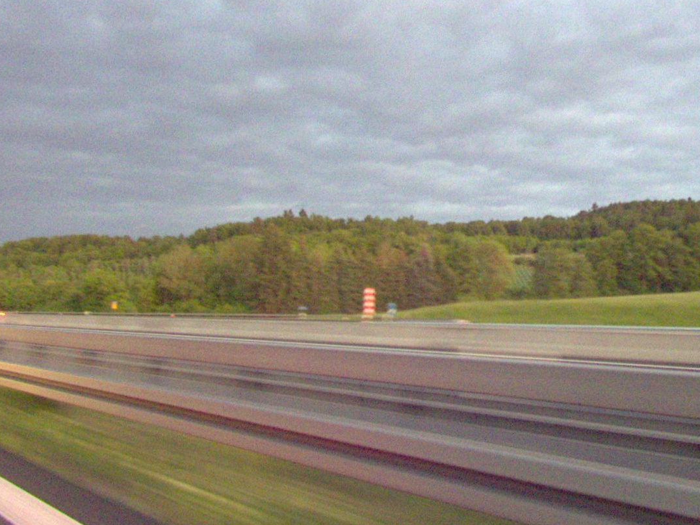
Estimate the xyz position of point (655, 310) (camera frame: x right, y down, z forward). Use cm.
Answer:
(3017, 454, 6042)

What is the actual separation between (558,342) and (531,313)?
51274 mm

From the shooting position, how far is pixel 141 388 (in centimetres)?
1452

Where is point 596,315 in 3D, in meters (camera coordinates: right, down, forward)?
(25.27, 5.30, 63.60)

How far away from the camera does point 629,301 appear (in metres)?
71.8

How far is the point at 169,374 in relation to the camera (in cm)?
1166

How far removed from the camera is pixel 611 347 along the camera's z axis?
60.8 feet

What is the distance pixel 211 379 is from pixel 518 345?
43.1ft

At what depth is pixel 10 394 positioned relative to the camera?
1016 cm

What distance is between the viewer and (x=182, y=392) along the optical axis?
13861mm

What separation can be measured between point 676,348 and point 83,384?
1524 centimetres

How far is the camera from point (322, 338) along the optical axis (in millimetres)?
29205

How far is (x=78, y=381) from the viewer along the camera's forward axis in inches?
648

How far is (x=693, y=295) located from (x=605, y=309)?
18.3 metres

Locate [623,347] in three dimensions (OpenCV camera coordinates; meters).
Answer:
(8.12, 2.45, 18.28)

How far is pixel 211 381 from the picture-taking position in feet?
34.7
